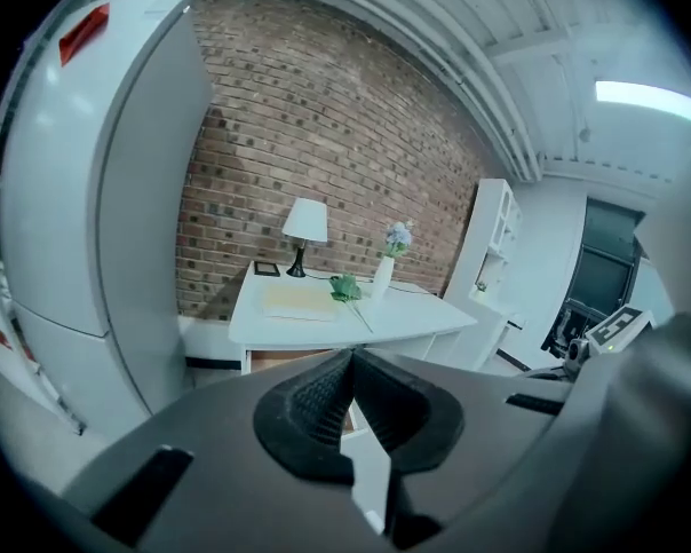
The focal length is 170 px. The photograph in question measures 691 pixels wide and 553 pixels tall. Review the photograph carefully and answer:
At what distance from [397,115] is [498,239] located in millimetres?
1520

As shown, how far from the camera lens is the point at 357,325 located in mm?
558

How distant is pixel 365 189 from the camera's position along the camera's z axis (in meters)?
0.981

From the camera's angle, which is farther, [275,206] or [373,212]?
[373,212]

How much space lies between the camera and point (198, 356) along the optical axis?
0.838 meters

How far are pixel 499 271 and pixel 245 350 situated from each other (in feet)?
8.434

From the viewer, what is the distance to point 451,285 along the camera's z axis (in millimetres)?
1631

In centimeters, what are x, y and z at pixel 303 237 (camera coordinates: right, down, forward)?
(-17.7, -16.4, 70.6)

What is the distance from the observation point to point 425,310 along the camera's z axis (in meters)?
0.864

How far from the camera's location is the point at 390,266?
2.545 feet

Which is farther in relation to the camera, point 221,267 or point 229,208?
point 221,267

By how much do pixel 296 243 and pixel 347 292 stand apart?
0.450 meters

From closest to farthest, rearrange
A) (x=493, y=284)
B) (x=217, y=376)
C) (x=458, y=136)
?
(x=217, y=376), (x=458, y=136), (x=493, y=284)

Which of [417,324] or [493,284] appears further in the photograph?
[493,284]

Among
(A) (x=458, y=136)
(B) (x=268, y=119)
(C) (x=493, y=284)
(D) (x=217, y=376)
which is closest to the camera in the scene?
(B) (x=268, y=119)

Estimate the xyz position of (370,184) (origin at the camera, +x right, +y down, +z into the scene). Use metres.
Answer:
(0.152, -0.566, 0.980)

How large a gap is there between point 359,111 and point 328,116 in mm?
207

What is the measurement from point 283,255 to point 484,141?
2416 mm

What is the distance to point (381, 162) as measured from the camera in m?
0.952

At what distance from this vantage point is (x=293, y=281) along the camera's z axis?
76.4cm

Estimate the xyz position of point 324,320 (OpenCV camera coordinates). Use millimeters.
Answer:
(-65, 134, 522)

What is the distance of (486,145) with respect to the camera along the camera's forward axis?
52.78 inches

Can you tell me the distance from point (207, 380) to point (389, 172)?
1.738m
